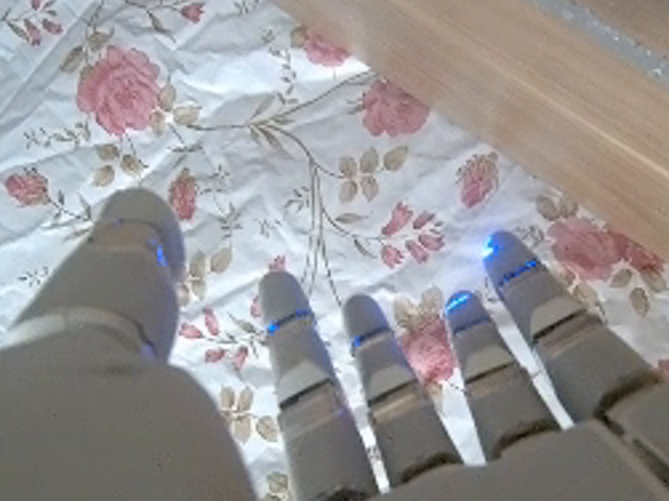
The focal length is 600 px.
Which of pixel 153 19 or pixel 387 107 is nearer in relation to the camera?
pixel 387 107

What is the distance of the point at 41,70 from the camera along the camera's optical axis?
659mm

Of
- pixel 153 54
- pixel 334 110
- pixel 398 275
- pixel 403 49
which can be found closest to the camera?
pixel 403 49

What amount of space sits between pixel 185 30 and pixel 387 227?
0.269m

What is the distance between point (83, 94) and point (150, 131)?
7.5cm

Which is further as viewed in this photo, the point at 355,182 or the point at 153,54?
the point at 153,54

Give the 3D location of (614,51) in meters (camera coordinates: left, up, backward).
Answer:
(-0.124, 0.079, -0.258)

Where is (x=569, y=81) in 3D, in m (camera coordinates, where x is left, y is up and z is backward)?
(-0.124, 0.080, -0.310)

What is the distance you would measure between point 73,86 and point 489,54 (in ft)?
1.468

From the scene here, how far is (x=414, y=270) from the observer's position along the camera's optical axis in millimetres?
509

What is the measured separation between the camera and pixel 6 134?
659 mm

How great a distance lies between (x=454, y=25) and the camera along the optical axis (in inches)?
13.80

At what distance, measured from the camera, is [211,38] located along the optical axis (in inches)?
24.03

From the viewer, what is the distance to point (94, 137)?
2.087ft

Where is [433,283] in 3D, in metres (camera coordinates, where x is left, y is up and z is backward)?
(-0.086, -0.028, -0.503)

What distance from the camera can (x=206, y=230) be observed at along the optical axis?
0.579 metres

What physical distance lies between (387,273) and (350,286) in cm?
3.4

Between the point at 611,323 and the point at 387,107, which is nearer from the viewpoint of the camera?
the point at 611,323

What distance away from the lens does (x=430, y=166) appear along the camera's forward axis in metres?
0.527

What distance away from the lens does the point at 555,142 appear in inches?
15.67

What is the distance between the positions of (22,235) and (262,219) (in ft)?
0.836

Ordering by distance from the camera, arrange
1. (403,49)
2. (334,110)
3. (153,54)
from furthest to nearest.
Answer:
(153,54), (334,110), (403,49)

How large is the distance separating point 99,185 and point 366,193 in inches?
10.73
